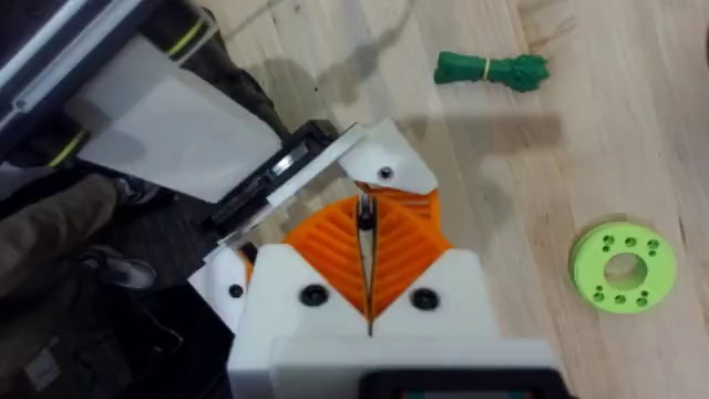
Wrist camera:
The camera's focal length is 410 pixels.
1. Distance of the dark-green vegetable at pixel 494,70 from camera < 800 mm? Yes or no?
yes
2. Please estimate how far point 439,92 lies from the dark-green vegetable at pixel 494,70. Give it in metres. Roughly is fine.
~0.06 m
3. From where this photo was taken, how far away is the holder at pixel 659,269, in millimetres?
~379 mm
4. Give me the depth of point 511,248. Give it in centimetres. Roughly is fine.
~42 cm
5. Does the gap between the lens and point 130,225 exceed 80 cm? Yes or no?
yes
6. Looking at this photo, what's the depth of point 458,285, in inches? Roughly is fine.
~5 in
